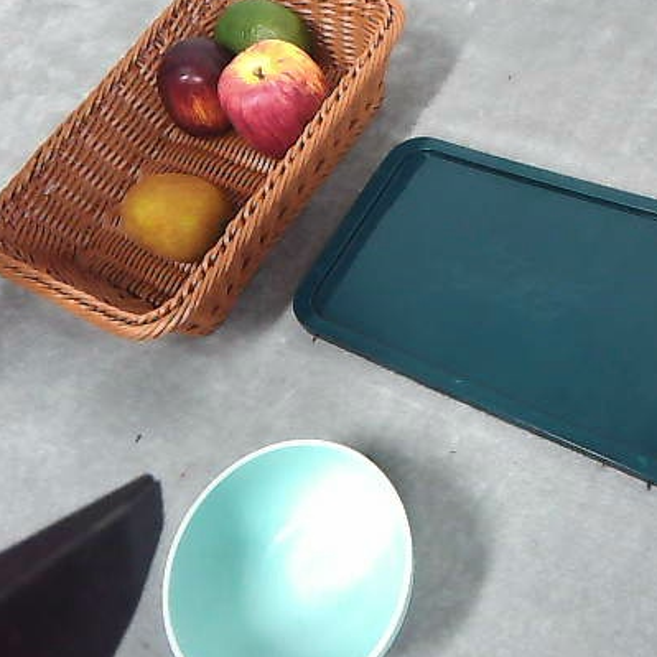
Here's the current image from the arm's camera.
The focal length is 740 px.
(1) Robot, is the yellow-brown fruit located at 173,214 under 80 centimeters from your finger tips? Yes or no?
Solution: Yes
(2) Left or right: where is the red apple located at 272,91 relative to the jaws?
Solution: Left
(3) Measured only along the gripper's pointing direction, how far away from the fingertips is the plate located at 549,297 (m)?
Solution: 0.309 meters
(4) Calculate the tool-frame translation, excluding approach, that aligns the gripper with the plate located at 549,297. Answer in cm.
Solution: Right by 7.0 centimeters, down by 7.4 centimeters
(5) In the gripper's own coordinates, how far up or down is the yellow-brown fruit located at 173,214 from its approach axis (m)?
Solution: Down by 0.039 meters
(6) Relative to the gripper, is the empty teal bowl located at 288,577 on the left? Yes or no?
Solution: Yes
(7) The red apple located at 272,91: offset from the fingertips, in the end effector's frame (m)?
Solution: Left by 0.101 meters, up by 0.036 meters, forward by 0.394 meters
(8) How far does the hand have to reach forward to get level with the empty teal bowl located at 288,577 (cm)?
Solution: 21.6 centimeters
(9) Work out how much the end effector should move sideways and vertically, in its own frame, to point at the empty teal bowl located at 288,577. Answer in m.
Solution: Left by 0.075 meters, down by 0.200 meters
